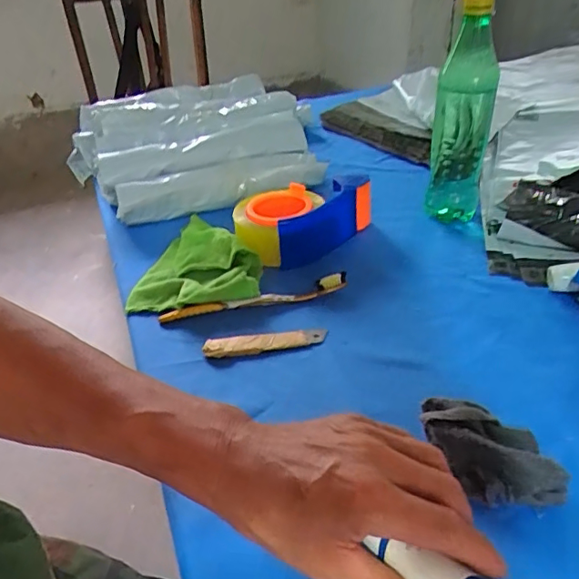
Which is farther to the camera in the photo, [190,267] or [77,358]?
[190,267]

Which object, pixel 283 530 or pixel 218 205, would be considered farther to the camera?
pixel 218 205

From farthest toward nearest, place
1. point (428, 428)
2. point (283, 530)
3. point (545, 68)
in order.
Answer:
point (545, 68), point (428, 428), point (283, 530)

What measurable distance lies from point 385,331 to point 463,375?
0.264 ft

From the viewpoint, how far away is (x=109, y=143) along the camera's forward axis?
2.221 ft

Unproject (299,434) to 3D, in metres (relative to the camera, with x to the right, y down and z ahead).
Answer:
(0.005, 0.083, 0.300)

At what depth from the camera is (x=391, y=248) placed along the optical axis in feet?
1.95

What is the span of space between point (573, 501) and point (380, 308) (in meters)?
0.23

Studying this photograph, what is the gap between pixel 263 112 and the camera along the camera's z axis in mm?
758

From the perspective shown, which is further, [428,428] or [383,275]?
[383,275]

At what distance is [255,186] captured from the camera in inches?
26.63

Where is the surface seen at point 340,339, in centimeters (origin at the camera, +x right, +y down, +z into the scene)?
(4.6, 4.5, 47.2)

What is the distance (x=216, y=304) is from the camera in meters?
0.51

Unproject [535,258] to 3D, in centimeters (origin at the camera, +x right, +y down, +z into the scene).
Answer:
(26.5, -3.4, 56.3)

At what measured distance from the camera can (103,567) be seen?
424 millimetres

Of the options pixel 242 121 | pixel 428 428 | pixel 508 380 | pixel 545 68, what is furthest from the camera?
pixel 545 68

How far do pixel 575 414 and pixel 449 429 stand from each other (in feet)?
0.38

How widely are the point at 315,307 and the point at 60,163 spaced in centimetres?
232.9

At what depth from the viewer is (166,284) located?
54.1 centimetres

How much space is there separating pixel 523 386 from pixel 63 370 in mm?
332

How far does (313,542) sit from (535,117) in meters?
0.75

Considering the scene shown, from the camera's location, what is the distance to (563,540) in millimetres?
316

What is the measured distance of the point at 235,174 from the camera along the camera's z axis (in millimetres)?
685
